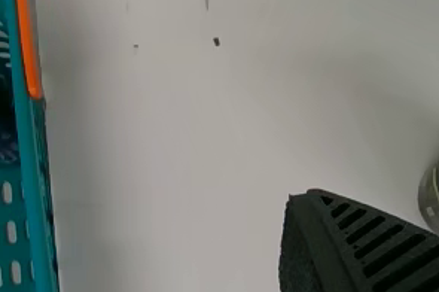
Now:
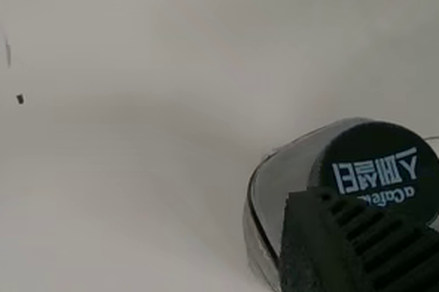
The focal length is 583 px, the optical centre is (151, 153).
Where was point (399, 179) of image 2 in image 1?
out of view
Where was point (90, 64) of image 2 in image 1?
[282, 19]
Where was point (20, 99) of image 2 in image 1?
[216, 41]
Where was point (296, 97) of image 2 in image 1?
out of view
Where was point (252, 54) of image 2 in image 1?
[431, 27]
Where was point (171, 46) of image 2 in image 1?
[358, 12]
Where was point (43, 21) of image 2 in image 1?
out of view
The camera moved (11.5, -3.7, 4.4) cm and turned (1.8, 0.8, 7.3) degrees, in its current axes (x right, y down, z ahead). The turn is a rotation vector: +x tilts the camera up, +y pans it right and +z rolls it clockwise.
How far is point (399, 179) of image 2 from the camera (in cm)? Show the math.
Same point in image 1: out of view, so can't triangulate
Estimated depth ≈ 17.6 cm
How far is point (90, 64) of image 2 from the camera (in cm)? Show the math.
Same point in image 1: (282, 19)
Lens distortion: small
With the camera's turn undone = (282, 19) rotated by (-1.8, -0.8, -7.3) degrees = (256, 24)
Shift in x = 256 - 90 = 166 px
Pixels from centre = 256 - 151 = 105 px
Depth = (focal length · move right - pixels from centre · move ahead) / shift = (583 · 11.5 - 105 · 4.4) / 166 = (6704.5 - 462) / 166 = 6242.5 / 166 = 37.6 cm
